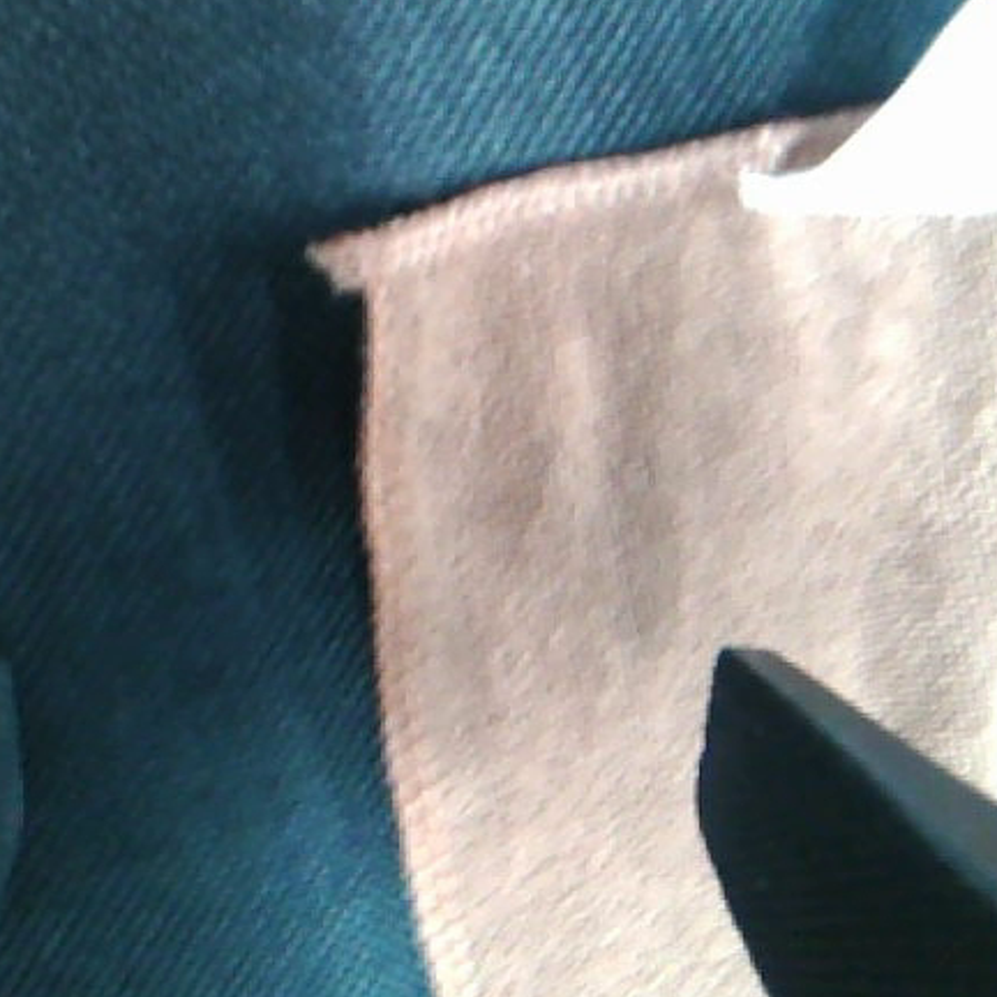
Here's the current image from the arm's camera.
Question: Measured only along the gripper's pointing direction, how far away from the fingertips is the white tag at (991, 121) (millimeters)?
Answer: About 30 mm.

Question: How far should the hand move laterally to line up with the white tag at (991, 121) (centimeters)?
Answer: Something like 7.1 cm to the right.

